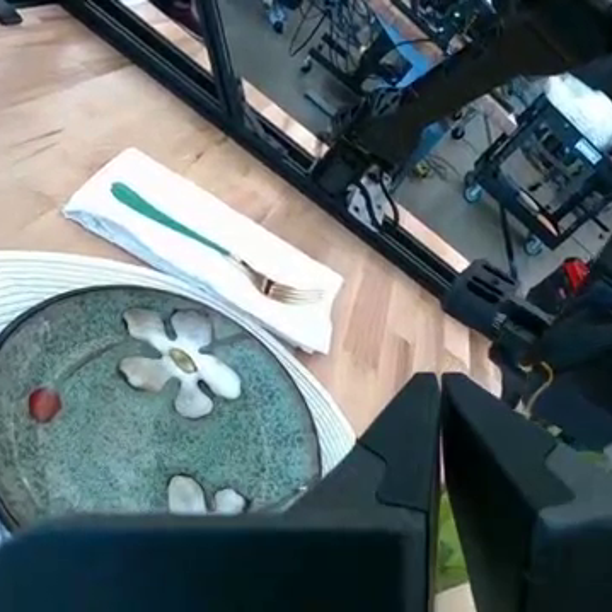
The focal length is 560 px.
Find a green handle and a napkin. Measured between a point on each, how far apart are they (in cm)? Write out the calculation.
Green handle: pixel (125, 195), depth ~ 46.7 cm
Napkin: pixel (155, 244), depth ~ 45.1 cm
Offset in the image plane ~ 5.5 cm
Depth offset = 46.7 - 45.1 = 1.6 cm
Straight-line distance = sqrt(offset in the image plane**2 + depth offset**2) = sqrt(5.5**2 + 1.6**2) = 5.7 cm
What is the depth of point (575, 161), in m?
3.544
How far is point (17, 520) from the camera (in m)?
0.250
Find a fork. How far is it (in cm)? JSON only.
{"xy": [288, 295], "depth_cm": 52.4}
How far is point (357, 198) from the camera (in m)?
0.719
